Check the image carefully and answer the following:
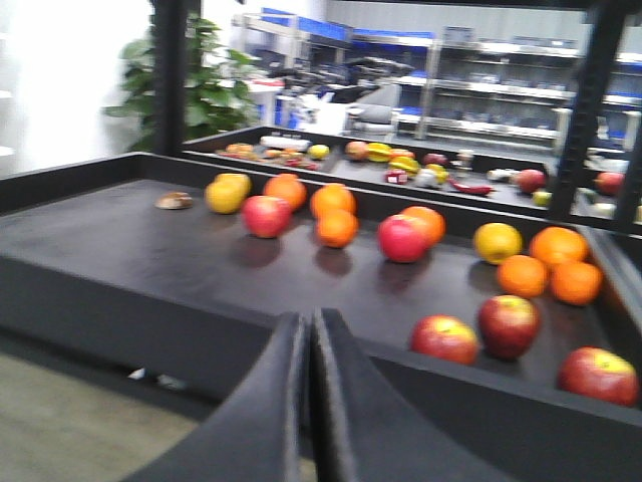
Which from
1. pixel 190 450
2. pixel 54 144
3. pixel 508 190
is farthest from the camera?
pixel 54 144

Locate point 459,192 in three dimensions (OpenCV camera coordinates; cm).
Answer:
(47.3, -9.2, 157.1)

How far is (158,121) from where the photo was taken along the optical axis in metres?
1.377

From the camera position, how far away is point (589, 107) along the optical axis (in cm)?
103.2

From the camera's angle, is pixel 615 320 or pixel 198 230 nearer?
pixel 615 320

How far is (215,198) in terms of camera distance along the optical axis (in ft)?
3.706

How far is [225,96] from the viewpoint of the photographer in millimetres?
2704

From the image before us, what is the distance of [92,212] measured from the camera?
1.062m

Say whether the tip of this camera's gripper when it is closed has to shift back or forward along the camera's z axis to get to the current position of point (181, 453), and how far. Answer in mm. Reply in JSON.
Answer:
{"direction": "back", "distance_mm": 53}

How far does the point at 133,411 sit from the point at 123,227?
15.07 inches

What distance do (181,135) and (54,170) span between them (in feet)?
1.291

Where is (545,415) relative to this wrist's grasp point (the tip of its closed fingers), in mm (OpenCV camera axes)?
(220, 152, 350)

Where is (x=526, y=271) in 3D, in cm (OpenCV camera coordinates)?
(35.7, 8.3, 82.6)

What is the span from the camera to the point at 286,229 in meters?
1.088

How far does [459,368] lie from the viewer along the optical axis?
1.662 feet

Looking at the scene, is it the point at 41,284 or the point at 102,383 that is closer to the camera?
the point at 41,284

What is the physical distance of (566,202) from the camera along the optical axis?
109.6 centimetres

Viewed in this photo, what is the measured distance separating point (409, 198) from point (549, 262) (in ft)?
1.139

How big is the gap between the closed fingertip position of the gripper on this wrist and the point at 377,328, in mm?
604

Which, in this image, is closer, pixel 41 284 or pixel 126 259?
pixel 41 284

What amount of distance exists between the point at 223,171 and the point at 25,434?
731mm

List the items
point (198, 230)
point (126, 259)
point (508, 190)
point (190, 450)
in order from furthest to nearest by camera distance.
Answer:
point (508, 190), point (198, 230), point (126, 259), point (190, 450)

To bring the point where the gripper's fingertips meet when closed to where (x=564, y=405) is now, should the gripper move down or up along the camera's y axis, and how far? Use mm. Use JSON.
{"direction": "down", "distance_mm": 141}

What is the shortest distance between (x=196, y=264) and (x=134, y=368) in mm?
228

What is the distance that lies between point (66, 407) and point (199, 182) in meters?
0.692

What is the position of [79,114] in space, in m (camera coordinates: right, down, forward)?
(-1.277, -0.589, 2.757)

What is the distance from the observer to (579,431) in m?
0.463
